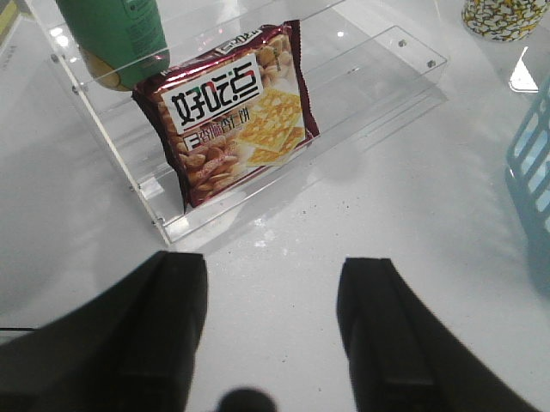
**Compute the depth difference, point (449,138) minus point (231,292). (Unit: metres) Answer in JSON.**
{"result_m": 0.091}

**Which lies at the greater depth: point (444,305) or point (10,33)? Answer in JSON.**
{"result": "point (10,33)"}

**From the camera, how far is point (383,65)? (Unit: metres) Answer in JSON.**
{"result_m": 0.502}

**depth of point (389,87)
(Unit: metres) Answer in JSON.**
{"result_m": 0.482}

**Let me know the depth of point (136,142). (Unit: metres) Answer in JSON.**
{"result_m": 0.439}

